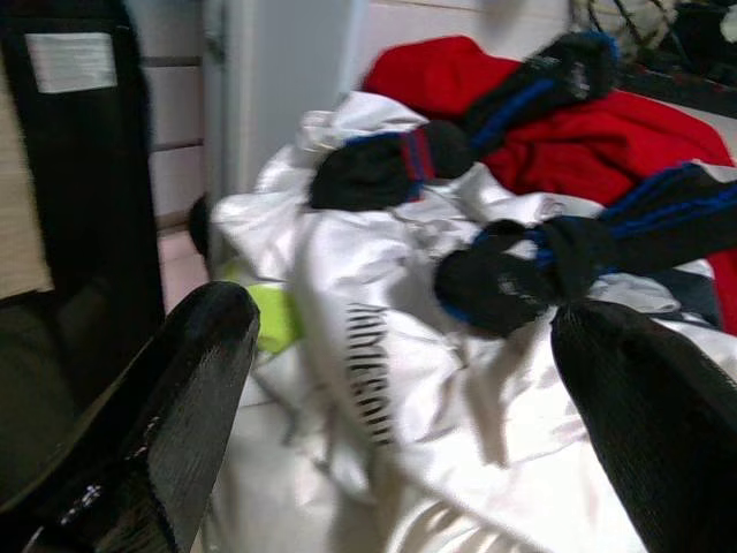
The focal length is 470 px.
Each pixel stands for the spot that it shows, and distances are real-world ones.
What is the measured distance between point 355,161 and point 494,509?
0.209 m

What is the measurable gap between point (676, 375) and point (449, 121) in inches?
11.67

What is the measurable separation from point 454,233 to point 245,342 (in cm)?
21.2

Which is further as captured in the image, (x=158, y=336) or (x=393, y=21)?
(x=393, y=21)

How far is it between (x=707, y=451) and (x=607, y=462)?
0.083 feet

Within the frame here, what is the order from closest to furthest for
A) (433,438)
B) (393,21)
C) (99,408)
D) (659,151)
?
1. (99,408)
2. (433,438)
3. (659,151)
4. (393,21)

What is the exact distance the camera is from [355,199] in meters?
0.296

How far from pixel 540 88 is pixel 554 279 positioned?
153 mm

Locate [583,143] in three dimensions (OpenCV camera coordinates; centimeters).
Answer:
(13.6, -8.0, 29.4)

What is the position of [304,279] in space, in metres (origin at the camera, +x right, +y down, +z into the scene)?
(-0.037, 0.005, 0.269)

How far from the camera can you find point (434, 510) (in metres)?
0.172

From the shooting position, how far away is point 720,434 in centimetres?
6.0

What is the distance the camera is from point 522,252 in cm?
21.2

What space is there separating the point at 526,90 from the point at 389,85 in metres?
0.104

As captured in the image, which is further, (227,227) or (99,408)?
(227,227)

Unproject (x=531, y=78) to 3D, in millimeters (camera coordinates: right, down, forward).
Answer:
(107, -125, 304)

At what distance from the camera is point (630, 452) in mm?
78

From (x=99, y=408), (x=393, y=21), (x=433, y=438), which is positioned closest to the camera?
(x=99, y=408)

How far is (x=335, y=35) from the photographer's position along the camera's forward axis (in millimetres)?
412

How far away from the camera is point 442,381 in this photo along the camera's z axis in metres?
0.194

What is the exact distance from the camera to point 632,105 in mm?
300

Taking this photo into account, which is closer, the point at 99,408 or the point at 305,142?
the point at 99,408

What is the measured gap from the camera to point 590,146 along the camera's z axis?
11.40 inches
